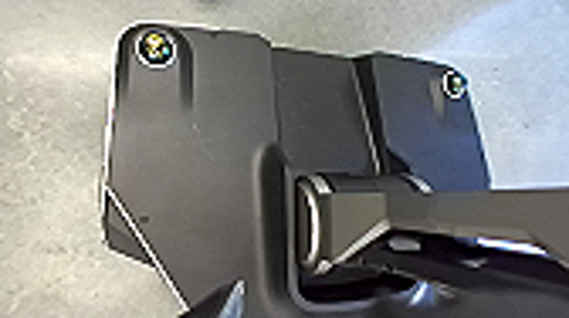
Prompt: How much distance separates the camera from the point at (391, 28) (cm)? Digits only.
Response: 97.3

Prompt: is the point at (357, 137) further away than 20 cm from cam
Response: Yes

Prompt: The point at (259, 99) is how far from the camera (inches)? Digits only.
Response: 18.4

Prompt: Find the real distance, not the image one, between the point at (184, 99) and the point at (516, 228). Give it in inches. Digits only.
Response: 15.6

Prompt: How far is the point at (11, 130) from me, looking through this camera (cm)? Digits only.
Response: 62.6

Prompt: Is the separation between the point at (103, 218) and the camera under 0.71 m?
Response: Yes

